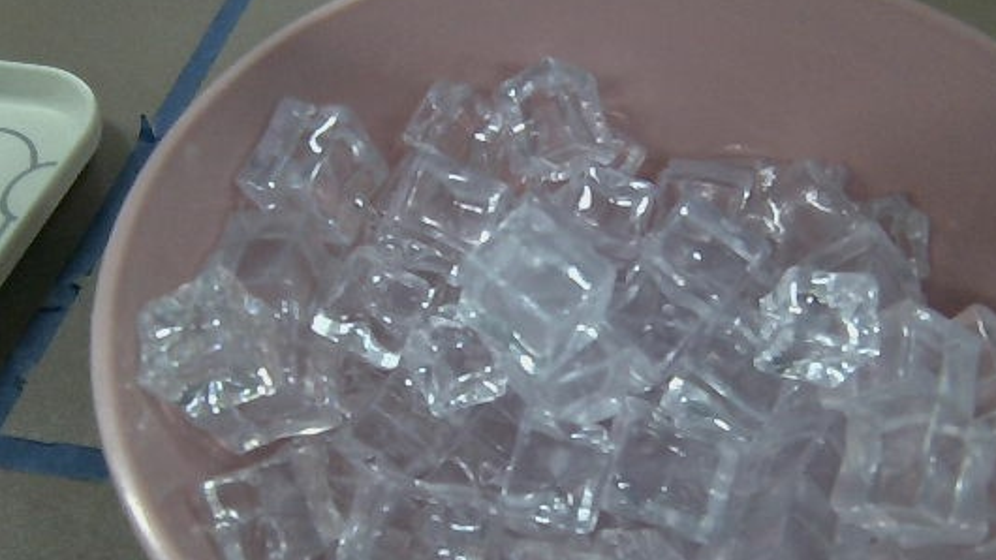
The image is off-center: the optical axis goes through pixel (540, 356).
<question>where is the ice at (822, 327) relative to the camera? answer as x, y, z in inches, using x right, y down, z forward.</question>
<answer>(2.4, -0.2, 7.5)</answer>
